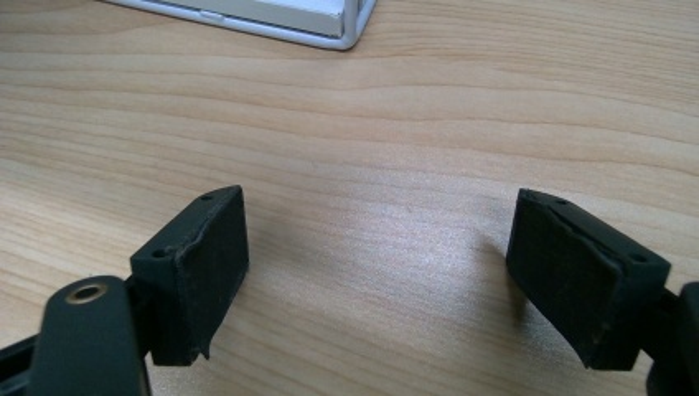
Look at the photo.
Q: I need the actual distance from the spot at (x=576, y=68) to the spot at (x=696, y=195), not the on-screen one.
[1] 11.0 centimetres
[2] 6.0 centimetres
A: 2
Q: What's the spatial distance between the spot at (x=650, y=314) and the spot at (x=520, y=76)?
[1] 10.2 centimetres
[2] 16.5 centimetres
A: 1
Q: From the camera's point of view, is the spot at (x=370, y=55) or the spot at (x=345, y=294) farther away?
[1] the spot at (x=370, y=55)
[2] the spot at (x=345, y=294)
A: 1
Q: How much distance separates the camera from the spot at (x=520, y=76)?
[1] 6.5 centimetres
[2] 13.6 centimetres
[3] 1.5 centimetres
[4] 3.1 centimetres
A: 2
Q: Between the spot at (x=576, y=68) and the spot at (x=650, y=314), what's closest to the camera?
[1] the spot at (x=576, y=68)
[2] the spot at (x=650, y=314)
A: 2
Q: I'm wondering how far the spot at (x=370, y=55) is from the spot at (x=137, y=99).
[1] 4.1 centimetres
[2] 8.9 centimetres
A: 2
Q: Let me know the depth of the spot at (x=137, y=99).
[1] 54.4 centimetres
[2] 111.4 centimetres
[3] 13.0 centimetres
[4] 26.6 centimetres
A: 3
